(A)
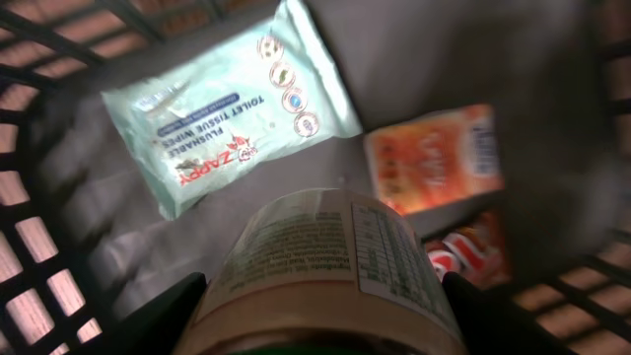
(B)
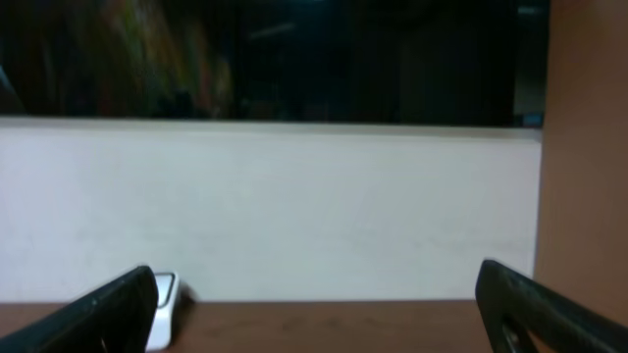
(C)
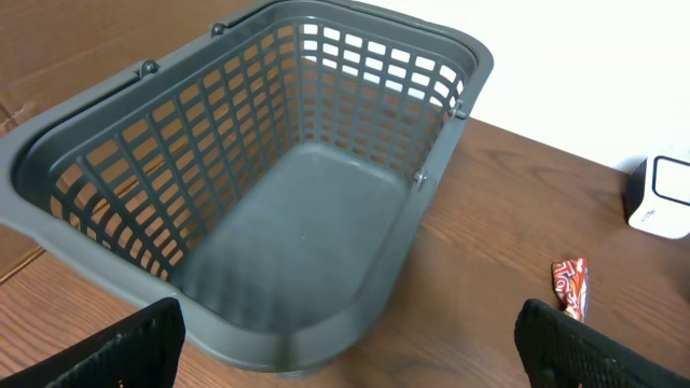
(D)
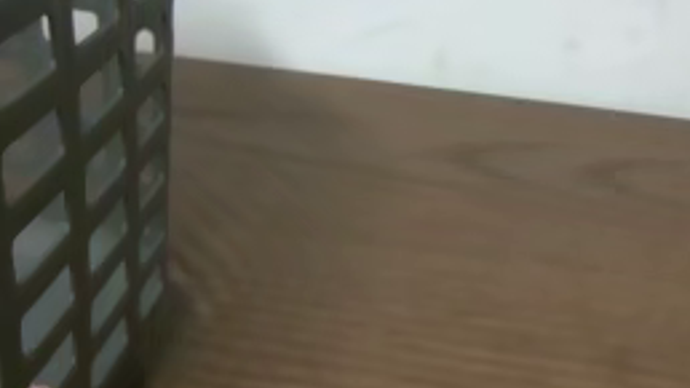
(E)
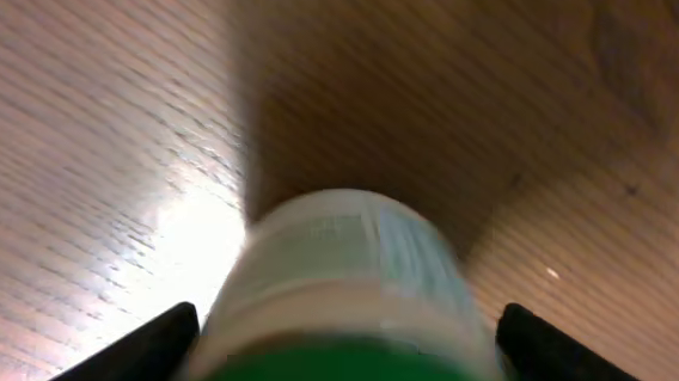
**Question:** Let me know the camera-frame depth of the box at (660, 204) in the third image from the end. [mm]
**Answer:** Somewhere near 553 mm.

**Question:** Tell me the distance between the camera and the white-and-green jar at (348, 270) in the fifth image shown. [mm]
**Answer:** It's about 74 mm away.

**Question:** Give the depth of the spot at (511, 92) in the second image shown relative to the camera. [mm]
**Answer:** Approximately 657 mm.

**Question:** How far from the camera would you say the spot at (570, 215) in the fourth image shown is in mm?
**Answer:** About 468 mm.

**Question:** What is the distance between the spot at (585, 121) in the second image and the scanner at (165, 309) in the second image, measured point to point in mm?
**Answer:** About 817 mm, straight-line.

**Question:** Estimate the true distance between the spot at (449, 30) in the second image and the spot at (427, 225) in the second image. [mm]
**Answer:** About 402 mm apart.

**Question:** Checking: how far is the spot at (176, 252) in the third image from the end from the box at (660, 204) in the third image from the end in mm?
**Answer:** 740 mm or so.

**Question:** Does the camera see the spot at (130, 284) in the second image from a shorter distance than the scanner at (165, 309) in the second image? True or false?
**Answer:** True

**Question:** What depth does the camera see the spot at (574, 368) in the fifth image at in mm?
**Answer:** Close to 65 mm.

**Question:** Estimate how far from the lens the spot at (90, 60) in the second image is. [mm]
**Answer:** 597 mm or so.

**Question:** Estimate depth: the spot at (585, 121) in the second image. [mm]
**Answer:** It's 580 mm away.

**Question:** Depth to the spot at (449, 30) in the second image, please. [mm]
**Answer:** It's about 631 mm away.

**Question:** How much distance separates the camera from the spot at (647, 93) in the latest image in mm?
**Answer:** Approximately 108 mm.

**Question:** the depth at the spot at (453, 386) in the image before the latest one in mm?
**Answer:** Roughly 353 mm from the viewpoint.

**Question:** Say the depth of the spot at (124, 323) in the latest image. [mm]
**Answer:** The camera is 129 mm from the spot at (124, 323) in the latest image.

